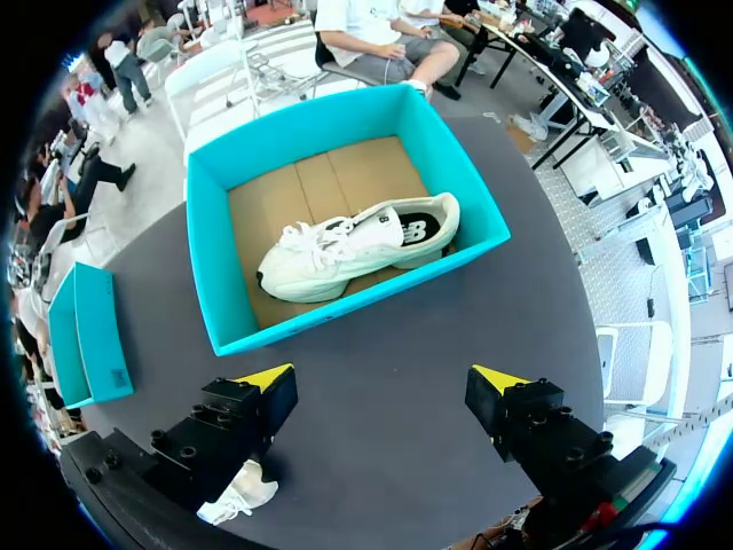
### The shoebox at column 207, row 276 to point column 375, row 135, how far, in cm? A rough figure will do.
38 centimeters

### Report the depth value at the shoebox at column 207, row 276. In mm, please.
234 millimeters

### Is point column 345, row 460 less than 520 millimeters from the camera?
Yes

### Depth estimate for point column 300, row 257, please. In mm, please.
295 millimeters

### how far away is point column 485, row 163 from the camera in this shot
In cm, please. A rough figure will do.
45 centimeters

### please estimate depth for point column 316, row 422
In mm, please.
331 millimeters

